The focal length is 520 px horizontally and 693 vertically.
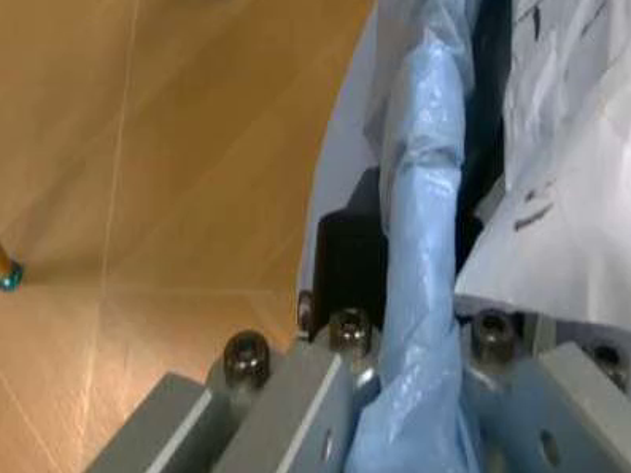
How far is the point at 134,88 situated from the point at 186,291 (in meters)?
0.252

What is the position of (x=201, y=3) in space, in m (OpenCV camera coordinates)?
(-0.183, -0.282, 0.830)

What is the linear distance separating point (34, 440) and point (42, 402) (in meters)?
0.034

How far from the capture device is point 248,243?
0.749 metres

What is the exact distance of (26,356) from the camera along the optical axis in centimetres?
69.3

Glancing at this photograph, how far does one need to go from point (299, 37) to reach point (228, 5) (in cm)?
12.2

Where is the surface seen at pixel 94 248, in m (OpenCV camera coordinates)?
(-0.302, 0.011, 0.732)

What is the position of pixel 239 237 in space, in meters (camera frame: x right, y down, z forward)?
(-0.108, 0.000, 0.750)

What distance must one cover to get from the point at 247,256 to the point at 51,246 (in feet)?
0.864

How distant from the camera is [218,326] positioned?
72.0cm

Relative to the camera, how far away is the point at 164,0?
82.7cm

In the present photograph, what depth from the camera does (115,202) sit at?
2.452 ft

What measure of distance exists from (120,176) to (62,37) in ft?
0.655

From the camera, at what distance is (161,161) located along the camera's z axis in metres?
0.767

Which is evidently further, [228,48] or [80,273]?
[228,48]

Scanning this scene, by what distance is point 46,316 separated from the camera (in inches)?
27.81

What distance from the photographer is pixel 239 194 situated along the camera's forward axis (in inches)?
30.11

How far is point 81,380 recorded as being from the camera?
27.25 inches

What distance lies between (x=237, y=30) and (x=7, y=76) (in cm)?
34.0
